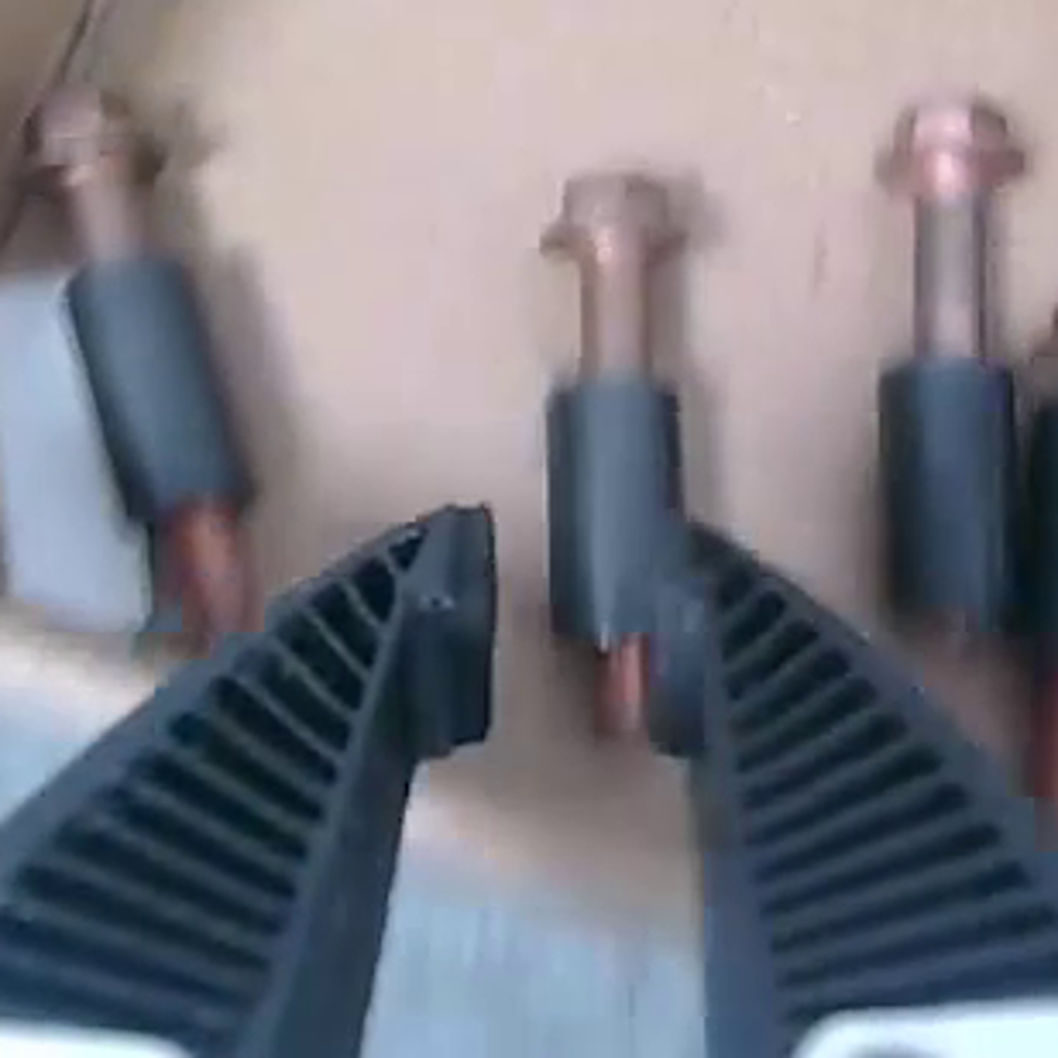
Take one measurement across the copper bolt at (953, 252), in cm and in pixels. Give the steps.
Real span ~ 3.6 cm
Opposite edges: (953, 101), (953, 355)
Span in the image = 355 - 101 = 254 px
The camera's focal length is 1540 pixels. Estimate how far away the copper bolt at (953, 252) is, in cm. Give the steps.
Depth = focal length * real span / span in the image = 1540 * 3.6 / 254 = 21.8 cm
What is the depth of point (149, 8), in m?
0.22
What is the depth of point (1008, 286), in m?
0.23
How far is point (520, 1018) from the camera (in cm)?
19.7
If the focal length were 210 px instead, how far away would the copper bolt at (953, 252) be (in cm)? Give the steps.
Depth = focal length * real span / span in the image = 210 * 3.6 / 254 = 3.0 cm
